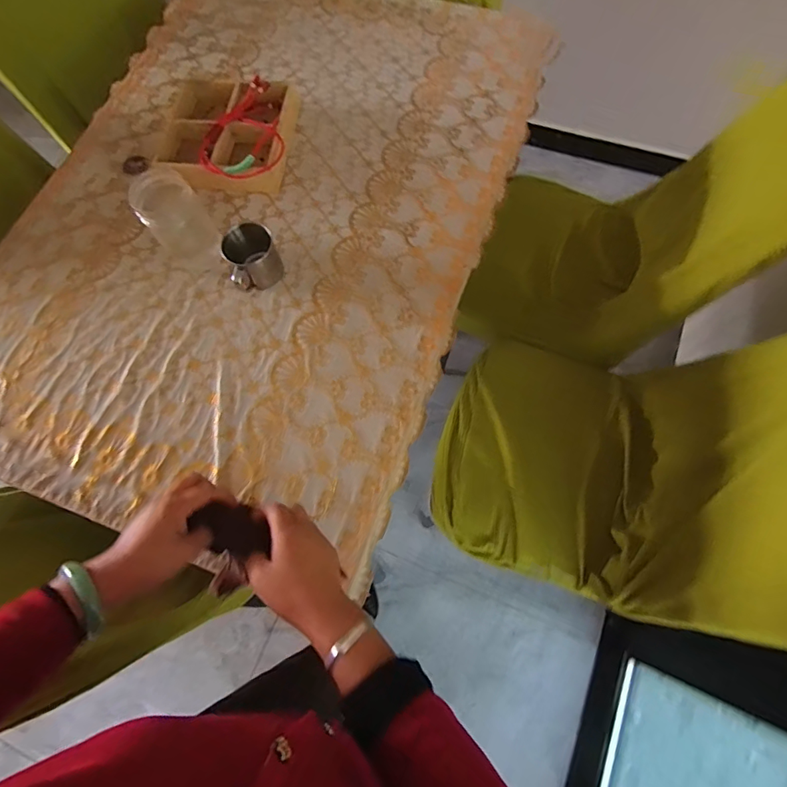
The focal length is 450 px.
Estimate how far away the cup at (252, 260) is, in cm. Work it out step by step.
Edges: (237, 225), (265, 290)
Real span: about 10.5 cm
Span in the image = sqrt((265 - 237)^2 + (290 - 225)^2) = 71 px
Depth = focal length * real span / span in the image = 450 * 10.5 / 71 = 66.5 cm
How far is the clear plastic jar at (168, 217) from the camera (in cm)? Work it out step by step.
Edges: (141, 173), (216, 262)
Real span: about 17.1 cm
Span in the image = sqrt((216 - 141)^2 + (262 - 173)^2) = 116 px
Depth = focal length * real span / span in the image = 450 * 17.1 / 116 = 66.3 cm
